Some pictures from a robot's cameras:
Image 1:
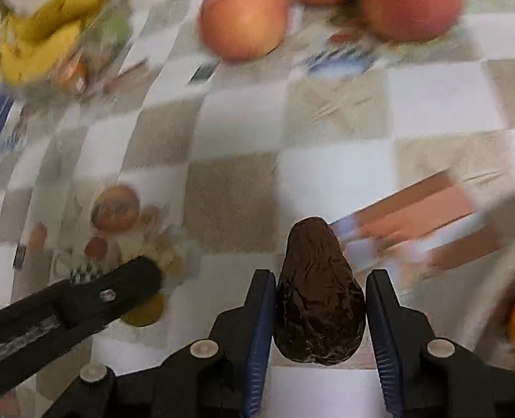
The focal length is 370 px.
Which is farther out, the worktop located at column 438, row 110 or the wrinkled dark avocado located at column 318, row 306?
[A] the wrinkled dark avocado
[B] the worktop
[B]
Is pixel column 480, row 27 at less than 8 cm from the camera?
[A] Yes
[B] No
[B]
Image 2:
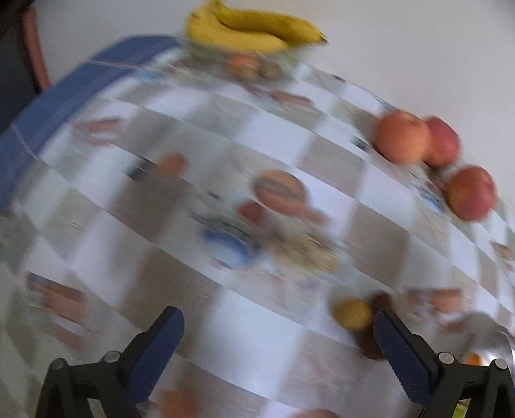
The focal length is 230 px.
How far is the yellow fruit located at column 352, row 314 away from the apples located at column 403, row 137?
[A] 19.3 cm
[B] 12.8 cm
[A]
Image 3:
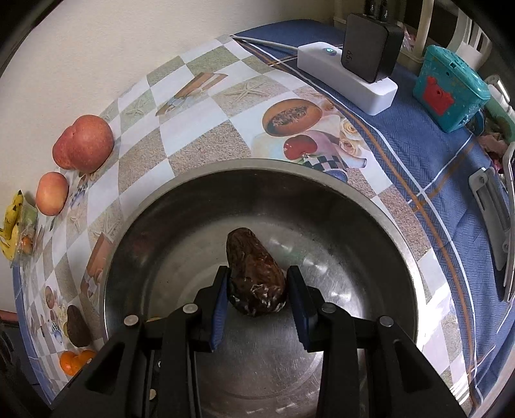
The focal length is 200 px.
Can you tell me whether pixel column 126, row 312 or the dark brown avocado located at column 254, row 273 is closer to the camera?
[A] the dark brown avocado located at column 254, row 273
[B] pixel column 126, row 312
[A]
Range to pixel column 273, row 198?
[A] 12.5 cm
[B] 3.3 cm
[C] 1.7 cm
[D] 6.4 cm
[A]
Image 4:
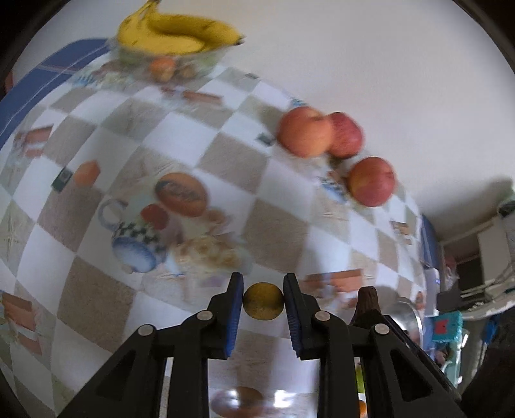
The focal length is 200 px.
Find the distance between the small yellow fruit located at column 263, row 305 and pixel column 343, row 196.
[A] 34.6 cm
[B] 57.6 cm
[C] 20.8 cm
[C]
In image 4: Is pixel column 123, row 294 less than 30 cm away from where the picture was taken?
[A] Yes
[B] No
[A]
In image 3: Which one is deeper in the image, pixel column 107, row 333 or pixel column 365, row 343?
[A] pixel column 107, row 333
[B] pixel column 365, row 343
[A]
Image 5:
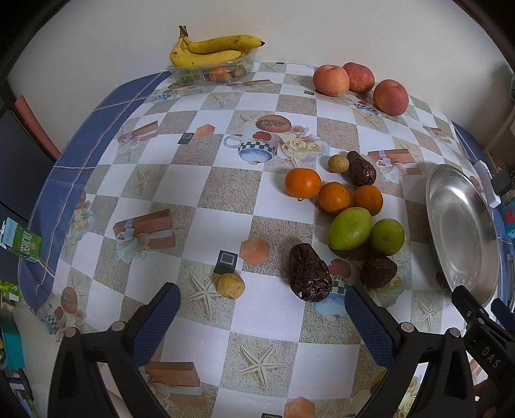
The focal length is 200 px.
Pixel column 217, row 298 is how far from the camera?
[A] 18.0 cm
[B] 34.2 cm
[A]
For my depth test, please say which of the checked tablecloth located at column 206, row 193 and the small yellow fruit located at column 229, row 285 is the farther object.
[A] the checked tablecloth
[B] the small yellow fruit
[A]
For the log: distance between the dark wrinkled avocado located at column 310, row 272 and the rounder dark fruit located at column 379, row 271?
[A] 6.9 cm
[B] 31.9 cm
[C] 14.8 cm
[A]
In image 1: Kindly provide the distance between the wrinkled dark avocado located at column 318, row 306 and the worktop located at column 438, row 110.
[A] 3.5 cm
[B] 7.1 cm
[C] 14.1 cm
[C]
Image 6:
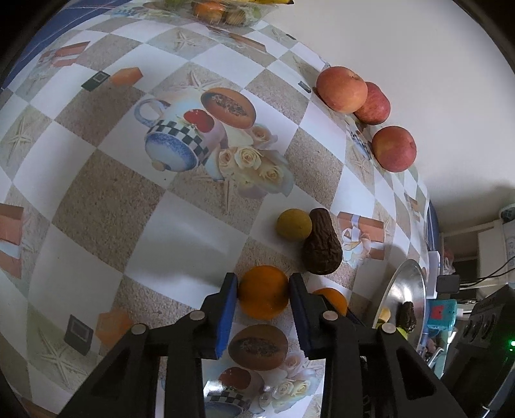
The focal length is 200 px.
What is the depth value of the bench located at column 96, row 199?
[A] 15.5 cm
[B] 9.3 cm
[B]
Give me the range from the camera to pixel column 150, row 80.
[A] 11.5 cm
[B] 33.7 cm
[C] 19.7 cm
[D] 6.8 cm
[A]
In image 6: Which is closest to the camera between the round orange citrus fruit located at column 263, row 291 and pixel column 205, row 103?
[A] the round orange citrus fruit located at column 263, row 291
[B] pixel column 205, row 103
[A]
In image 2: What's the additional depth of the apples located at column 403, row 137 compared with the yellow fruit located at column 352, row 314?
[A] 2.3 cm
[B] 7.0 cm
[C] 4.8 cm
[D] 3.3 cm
[B]
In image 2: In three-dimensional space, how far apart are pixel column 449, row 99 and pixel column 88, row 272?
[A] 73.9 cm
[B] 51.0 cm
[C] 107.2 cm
[B]
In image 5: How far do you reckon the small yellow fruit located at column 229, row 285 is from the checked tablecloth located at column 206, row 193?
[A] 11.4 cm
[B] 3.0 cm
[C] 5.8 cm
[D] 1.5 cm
[A]
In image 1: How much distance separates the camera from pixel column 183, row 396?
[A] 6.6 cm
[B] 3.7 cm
[A]
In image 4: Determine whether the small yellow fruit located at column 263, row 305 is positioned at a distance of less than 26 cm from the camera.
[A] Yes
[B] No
[A]
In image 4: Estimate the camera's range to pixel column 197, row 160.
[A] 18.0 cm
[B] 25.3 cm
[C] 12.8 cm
[A]
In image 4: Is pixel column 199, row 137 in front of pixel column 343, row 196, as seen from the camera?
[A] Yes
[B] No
[A]
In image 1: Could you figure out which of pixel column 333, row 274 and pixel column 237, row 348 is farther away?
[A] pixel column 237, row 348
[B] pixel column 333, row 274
[B]
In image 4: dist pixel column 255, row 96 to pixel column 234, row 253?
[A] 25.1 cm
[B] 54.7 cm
[A]
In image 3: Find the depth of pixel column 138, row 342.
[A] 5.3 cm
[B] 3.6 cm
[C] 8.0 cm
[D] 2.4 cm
[A]
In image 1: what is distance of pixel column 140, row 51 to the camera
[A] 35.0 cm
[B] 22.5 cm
[A]
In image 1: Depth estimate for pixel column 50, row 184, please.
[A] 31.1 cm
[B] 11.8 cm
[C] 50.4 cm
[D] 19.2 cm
[A]
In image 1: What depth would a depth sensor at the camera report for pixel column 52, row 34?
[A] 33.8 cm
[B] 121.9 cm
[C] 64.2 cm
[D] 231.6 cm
[A]
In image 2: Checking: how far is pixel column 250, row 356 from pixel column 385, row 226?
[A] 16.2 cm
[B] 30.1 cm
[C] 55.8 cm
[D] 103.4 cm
[A]
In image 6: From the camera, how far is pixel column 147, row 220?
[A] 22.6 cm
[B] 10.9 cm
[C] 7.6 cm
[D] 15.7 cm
[B]
